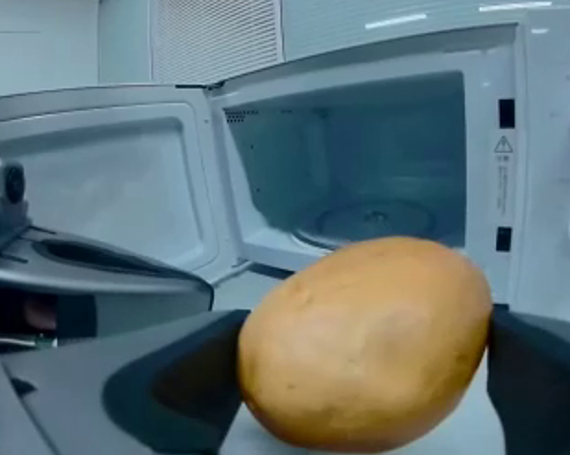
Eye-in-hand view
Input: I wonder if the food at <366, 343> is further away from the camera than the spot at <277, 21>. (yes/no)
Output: No.
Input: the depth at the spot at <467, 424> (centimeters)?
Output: 13.7
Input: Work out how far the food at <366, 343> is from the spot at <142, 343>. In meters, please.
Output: 0.052
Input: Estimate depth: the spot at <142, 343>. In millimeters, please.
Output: 66
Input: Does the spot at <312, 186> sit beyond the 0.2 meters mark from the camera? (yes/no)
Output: Yes.
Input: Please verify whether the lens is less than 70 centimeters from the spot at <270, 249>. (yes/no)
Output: Yes.
